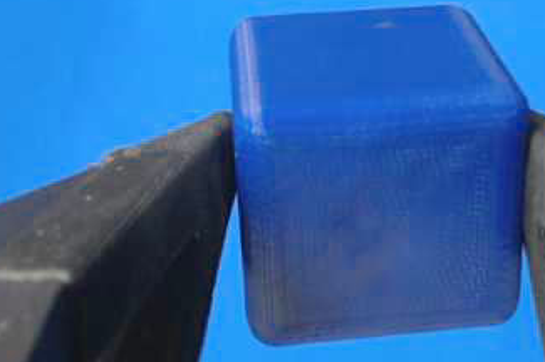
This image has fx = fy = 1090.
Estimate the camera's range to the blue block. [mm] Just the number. 116
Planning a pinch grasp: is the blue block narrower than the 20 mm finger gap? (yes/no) No
